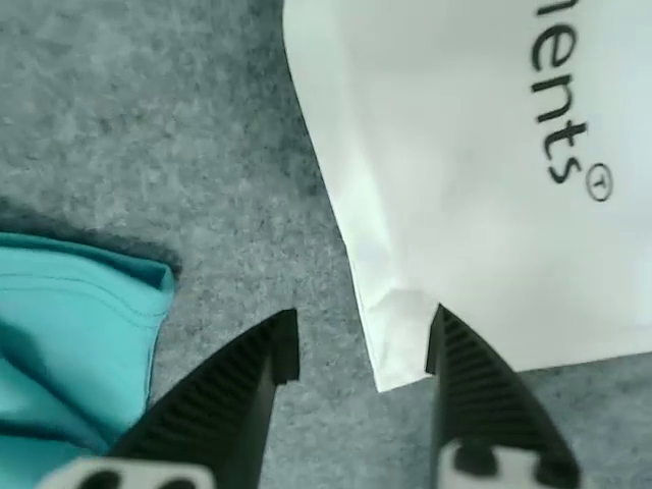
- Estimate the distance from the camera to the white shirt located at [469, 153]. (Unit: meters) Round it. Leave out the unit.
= 0.13
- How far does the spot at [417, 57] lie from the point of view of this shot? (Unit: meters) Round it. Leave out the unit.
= 0.11
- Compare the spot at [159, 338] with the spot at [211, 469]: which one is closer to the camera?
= spot at [211, 469]
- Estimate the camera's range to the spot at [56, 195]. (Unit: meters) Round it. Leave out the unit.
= 0.13
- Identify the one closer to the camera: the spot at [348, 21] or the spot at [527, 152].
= spot at [348, 21]
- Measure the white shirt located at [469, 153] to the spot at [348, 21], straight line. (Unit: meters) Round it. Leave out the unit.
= 0.05
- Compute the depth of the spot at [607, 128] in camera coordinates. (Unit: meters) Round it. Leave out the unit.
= 0.12
